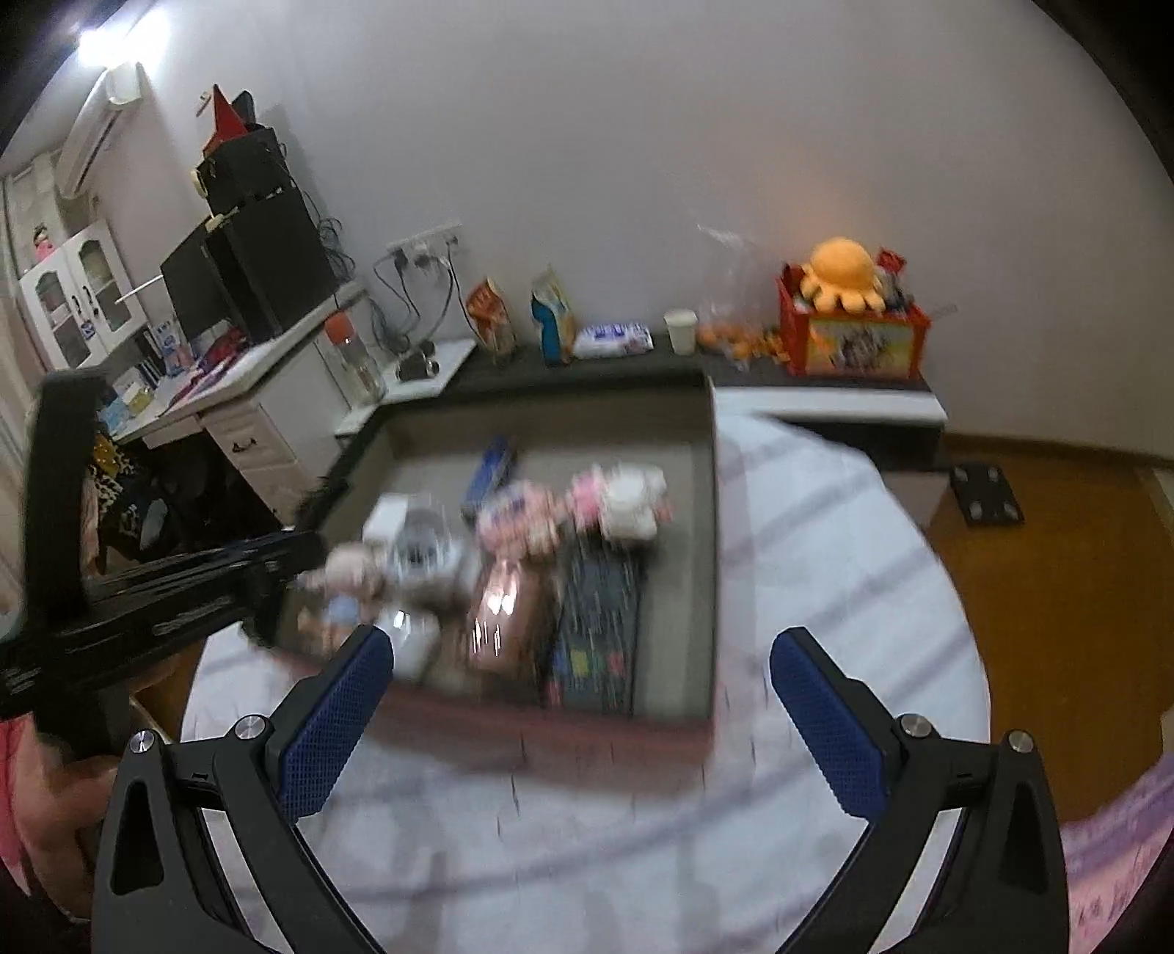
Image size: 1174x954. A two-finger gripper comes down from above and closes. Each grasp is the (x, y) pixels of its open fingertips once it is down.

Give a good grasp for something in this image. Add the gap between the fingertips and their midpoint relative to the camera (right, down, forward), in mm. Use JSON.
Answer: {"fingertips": [[547, 687], [566, 763]], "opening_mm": 40, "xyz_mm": [-10, 101, 190]}

